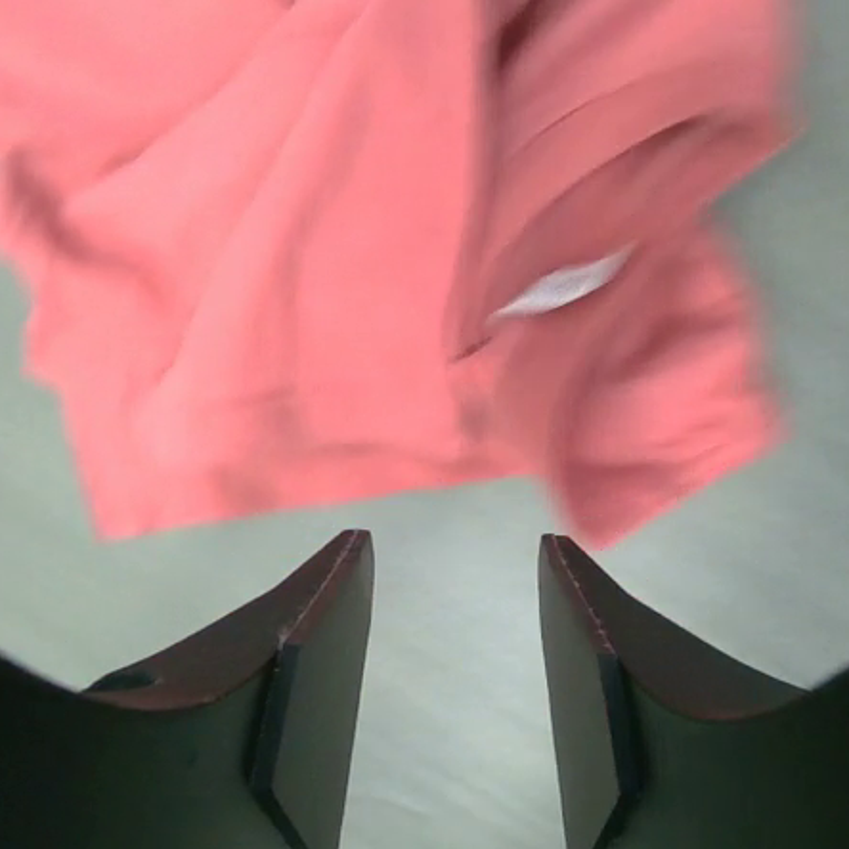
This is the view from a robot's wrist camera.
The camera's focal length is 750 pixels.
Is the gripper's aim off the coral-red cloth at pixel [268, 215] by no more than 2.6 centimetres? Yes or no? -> no
